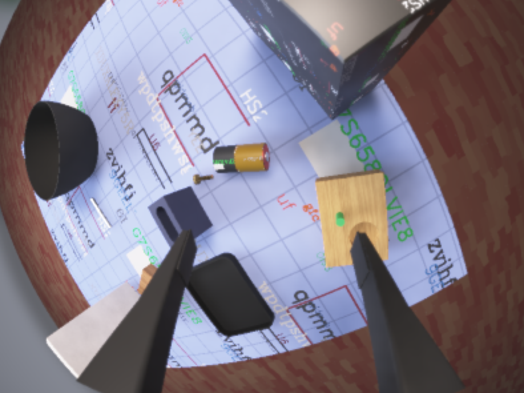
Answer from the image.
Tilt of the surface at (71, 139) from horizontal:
84°
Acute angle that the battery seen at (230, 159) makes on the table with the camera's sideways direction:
4°
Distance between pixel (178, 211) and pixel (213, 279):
13.1 centimetres
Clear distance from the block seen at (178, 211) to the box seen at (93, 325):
22.0 centimetres
